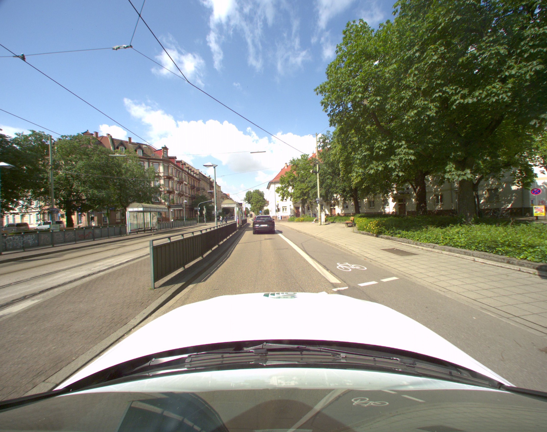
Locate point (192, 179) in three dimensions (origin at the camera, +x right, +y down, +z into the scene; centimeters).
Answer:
(-2967, -1212, 7152)

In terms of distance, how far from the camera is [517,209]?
23.0 m

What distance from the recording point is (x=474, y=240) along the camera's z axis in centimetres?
625

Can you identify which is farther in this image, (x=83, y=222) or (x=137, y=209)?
(x=83, y=222)

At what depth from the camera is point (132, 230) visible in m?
18.9

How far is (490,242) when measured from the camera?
574 centimetres

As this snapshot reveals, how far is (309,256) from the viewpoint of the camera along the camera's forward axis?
7437 mm

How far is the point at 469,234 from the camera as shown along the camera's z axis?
6.68m

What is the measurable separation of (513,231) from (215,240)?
10.9 metres

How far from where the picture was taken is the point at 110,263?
7.01 metres

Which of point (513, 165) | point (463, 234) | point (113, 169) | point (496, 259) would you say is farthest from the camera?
point (113, 169)

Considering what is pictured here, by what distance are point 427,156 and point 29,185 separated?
2976 centimetres

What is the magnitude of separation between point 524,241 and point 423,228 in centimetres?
384

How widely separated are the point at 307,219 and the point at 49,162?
3217cm

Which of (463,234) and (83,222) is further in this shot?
(83,222)

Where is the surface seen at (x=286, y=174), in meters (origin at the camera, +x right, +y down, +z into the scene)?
(2.14, -8.83, 45.60)

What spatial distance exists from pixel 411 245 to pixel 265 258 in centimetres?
583

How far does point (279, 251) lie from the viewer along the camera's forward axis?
28.4 feet

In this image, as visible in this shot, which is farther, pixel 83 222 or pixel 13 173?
pixel 83 222

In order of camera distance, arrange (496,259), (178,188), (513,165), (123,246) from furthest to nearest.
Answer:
(178,188), (513,165), (123,246), (496,259)

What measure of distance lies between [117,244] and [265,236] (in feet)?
30.7

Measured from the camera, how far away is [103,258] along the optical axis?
8026 millimetres

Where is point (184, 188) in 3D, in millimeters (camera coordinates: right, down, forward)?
(-28464, -7865, 62906)
